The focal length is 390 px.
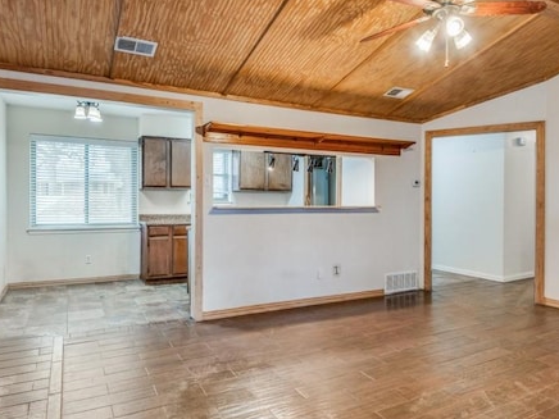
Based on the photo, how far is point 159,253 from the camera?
5.89m

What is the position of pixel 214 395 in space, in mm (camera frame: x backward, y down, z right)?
(-2610, 1246, -443)

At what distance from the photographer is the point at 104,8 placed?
286 cm

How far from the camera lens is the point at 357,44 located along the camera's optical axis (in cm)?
380

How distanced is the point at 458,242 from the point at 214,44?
18.4ft

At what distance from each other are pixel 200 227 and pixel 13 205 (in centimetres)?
333

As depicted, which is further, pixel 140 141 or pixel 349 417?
pixel 140 141

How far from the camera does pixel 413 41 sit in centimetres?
392

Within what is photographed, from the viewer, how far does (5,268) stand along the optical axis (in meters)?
5.25

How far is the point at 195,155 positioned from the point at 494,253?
513 cm

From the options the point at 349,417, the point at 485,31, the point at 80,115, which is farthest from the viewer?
the point at 80,115

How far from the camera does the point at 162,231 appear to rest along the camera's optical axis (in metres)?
5.90

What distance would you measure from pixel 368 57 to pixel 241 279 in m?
2.75

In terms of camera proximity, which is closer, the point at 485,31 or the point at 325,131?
the point at 485,31

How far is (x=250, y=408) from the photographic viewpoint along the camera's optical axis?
2472 millimetres

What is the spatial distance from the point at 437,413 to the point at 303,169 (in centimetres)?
361

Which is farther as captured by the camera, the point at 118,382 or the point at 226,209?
the point at 226,209

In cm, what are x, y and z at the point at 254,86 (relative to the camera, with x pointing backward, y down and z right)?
(-425, -136, -29)

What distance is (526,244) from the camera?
22.2ft

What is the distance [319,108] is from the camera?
497 cm

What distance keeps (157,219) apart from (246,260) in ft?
7.16

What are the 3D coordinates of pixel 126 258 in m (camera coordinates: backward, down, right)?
(-6.22, 0.80, -2.53)

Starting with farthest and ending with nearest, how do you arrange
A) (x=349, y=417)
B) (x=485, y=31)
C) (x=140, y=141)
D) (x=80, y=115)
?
(x=140, y=141) → (x=80, y=115) → (x=485, y=31) → (x=349, y=417)
